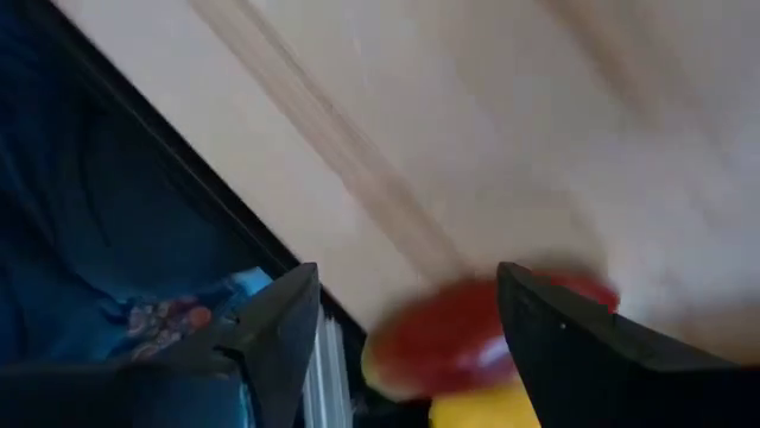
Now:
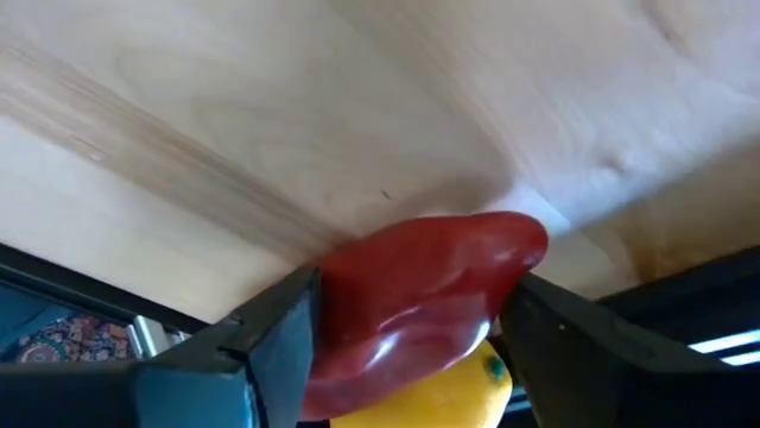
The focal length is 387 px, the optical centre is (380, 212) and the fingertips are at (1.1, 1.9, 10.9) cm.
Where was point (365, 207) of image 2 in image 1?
[487, 255]
